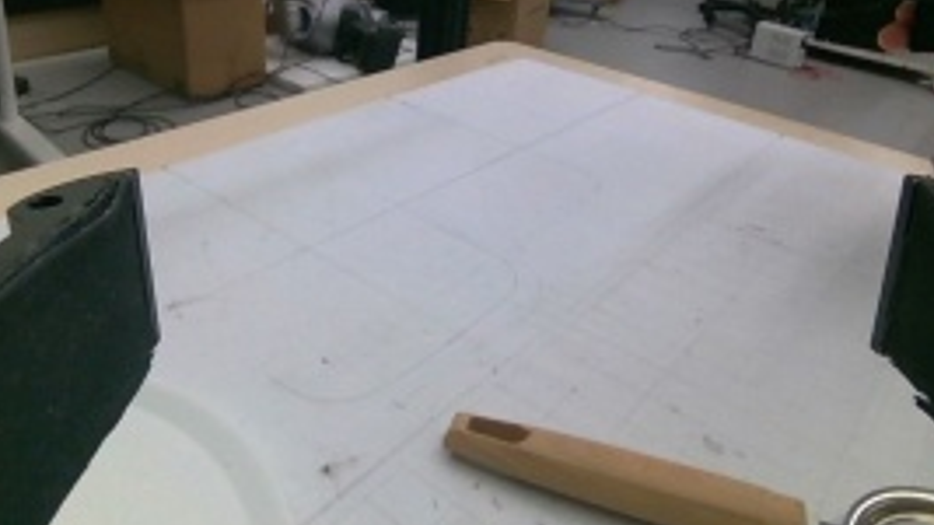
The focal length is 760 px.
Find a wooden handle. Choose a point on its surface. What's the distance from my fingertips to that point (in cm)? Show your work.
Where the fingertips would meet: at (502, 211), depth ≈ 11.4 cm
Wooden handle: at (697, 502), depth ≈ 24.5 cm
Forward = object depth - fingertip depth = 24.5 - 11.4 = 13.1 cm
Right of the fingertips ≈ 7.5 cm
Down from the fingertips ≈ 10.3 cm
Straight-line distance = √(forward² + right² + down²) = √(13.1² + 7.5² + 10.3²) = 18.3 cm
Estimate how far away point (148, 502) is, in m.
0.235
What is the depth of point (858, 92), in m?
3.011
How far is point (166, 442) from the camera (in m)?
0.256
